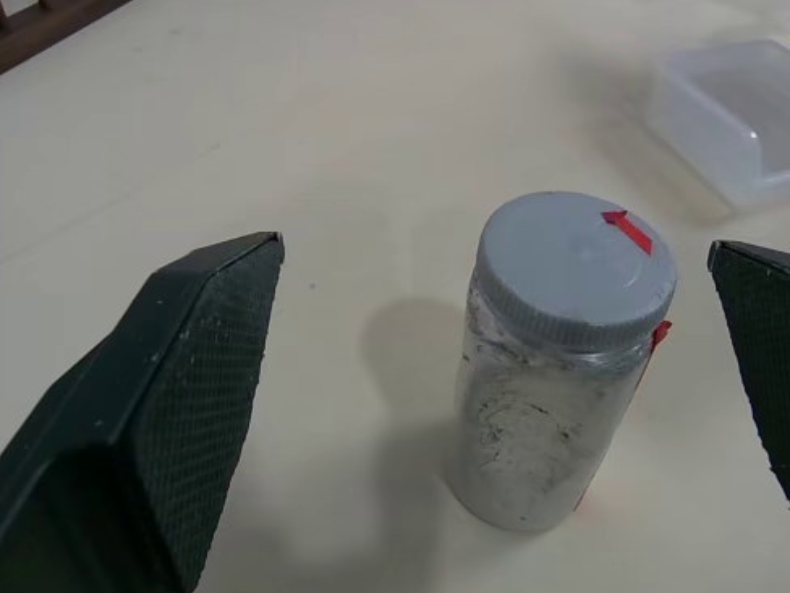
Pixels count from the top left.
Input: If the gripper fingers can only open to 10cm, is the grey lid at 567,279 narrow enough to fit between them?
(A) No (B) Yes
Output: (B)
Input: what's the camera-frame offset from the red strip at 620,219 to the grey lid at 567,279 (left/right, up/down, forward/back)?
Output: Left by 1.7cm; down by 1.4cm; back by 1.6cm
